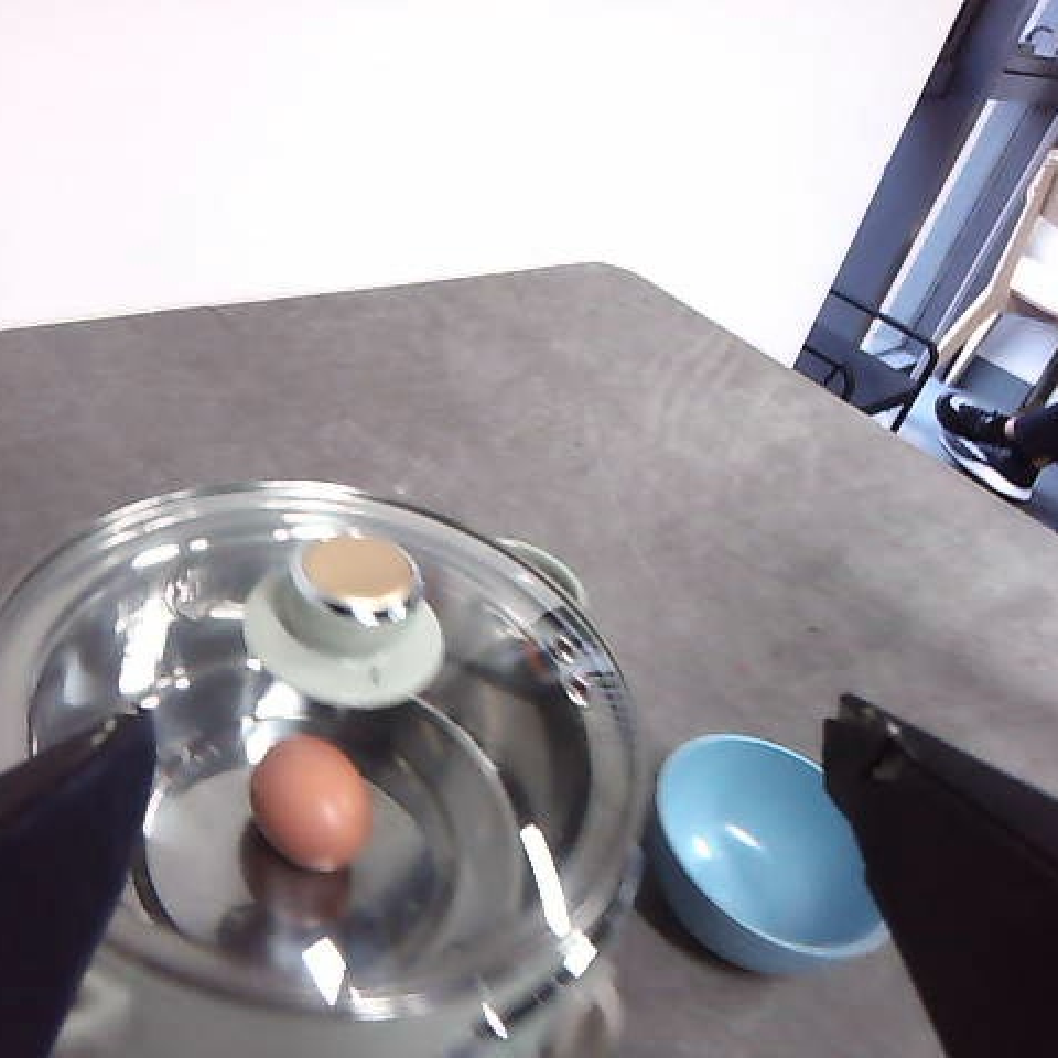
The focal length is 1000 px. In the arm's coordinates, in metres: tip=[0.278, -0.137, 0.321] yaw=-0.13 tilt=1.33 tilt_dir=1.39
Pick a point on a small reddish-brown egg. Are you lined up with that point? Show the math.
Small reddish-brown egg: at (314, 801)
Spot straight below the gripper: below the picture
Offset right in the picture ≈ -0.023 m
Offset up in the picture ≈ 0.168 m
Picture right, in the arm's axes = (cos(yaw), sin(yaw)) = (cos(-0.13), sin(-0.13)) = (0.992, -0.130)
Picture up, in the arm's axes = (-sin(yaw), cos(yaw)) = (0.130, 0.992)
Move = offset right · picture right + offset up · picture up = -0.023 · (0.992, -0.130) + 0.168 · (0.130, 0.992) = (-0.001, 0.170) m
Goal = tip + move = (0.278, -0.137) + (-0.001, 0.170) = (0.277, 0.033) m
Length of the move = √((-0.001)² + 0.170²) = 0.170 m
Lined up (within 0.02 m)? 0.170 ≥ 0.02, so no
